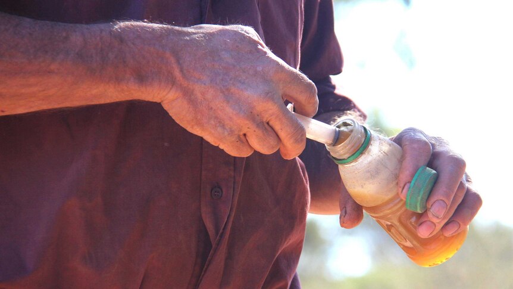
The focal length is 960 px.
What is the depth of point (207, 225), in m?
0.80
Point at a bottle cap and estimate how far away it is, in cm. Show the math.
Pixel: (421, 189)
Endpoints: (412, 210), (428, 167)
Span in pixels = sqrt((428 - 412)^2 + (210 - 167)^2) = 46 px
Physical span: about 3.9 cm
Distance from the camera = focal length * physical span / span in pixels = 960 * 3.9 / 46 = 81.4 cm
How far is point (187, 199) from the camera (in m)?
0.80
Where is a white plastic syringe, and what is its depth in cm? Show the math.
Pixel: (318, 129)
Endpoints: (287, 107), (337, 140)
Span in pixels = sqrt((337 - 287)^2 + (140 - 107)^2) = 60 px
Physical span: about 5.0 cm
Distance from the camera = focal length * physical span / span in pixels = 960 * 5.0 / 60 = 80.0 cm
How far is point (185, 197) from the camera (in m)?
0.80
